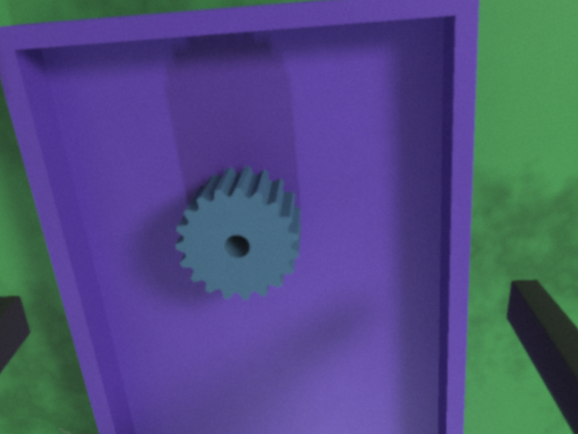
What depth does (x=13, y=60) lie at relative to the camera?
0.395 ft

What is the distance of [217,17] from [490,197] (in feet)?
0.268

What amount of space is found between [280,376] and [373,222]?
56 millimetres

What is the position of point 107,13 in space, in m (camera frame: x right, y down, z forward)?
(-0.043, -0.048, 0.129)

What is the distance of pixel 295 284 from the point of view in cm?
15.2

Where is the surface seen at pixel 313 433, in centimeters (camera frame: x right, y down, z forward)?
(0.8, 6.7, 17.2)

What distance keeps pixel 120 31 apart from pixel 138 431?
121 mm

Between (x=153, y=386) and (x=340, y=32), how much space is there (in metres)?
0.115

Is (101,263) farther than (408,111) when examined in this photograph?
Yes

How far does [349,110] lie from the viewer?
13.2 cm

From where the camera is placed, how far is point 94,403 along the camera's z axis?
15.6cm

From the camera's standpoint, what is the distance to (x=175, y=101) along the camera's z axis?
13.4 centimetres

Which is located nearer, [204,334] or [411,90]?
[411,90]

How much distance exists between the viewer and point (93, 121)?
13.7 cm

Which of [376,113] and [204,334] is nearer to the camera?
[376,113]

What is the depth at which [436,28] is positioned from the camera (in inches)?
4.87

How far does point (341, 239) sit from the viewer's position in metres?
0.146
